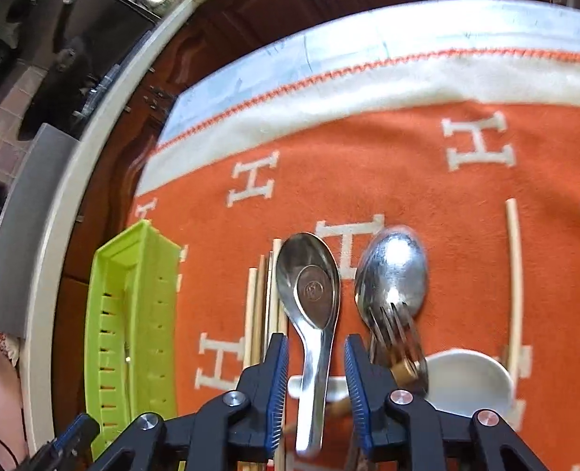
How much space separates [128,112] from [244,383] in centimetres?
58.1

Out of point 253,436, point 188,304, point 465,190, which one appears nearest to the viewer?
point 253,436

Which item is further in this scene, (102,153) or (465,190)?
(102,153)

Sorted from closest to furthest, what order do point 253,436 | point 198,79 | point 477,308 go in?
1. point 253,436
2. point 477,308
3. point 198,79

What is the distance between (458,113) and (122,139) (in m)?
0.539

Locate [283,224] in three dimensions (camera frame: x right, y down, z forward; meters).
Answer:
(-0.005, -0.008, 0.205)

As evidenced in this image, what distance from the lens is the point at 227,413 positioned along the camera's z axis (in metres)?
0.067

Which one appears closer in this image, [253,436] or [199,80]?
[253,436]

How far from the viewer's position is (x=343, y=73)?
23.6 cm

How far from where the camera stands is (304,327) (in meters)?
0.154

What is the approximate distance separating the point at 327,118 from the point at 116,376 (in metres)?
0.330

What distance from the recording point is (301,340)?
16.5cm

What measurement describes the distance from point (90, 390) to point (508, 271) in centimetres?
36.8

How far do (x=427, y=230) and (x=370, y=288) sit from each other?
0.156 ft

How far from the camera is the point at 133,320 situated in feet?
0.621

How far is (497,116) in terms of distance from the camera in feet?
0.486

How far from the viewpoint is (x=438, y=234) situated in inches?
5.77

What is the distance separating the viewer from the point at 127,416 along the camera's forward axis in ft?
0.746

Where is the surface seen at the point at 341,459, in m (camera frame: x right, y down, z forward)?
(0.027, 0.125, 0.124)

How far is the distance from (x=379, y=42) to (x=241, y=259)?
0.256 m

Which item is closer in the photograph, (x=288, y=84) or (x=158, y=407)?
(x=158, y=407)

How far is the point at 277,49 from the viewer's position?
33.5cm

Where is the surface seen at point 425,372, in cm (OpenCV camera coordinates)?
(6.3, 6.2, 11.2)
